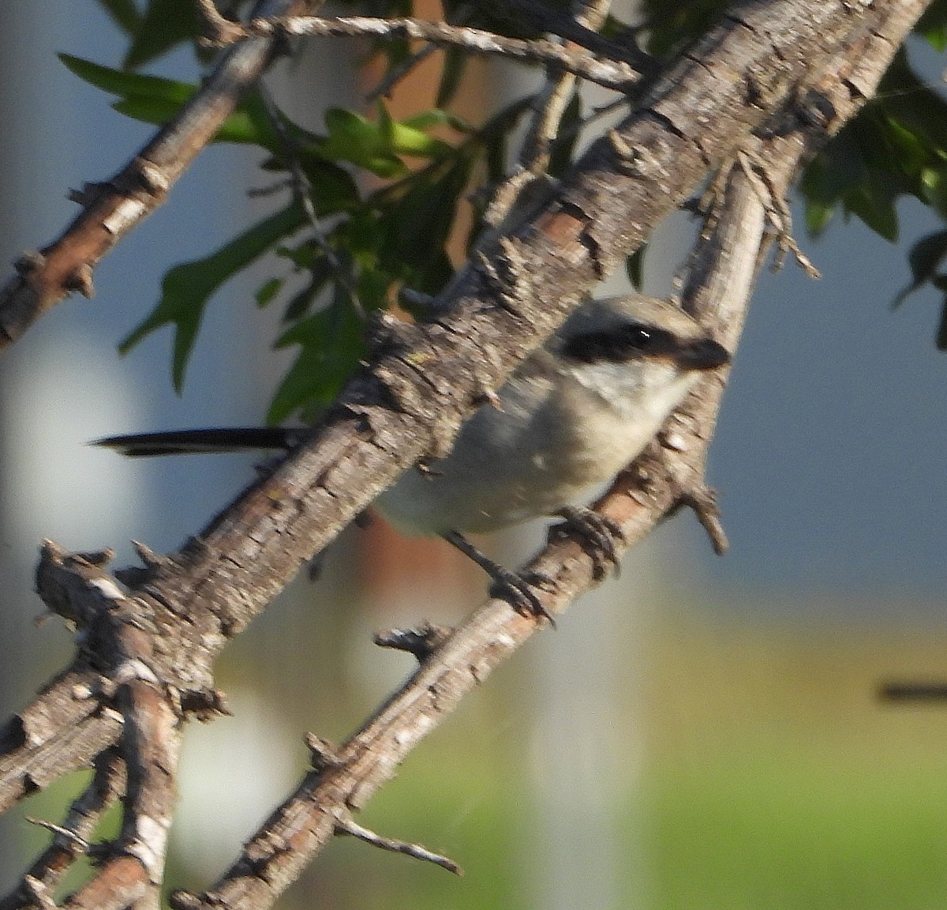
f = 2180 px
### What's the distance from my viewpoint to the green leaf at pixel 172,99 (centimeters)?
about 65 cm

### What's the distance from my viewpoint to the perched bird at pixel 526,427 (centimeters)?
about 74 cm

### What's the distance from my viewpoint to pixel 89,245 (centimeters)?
about 52 cm

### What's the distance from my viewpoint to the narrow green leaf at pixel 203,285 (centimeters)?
about 68 cm

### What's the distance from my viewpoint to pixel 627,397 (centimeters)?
about 74 cm

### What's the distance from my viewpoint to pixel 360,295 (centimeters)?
about 67 cm

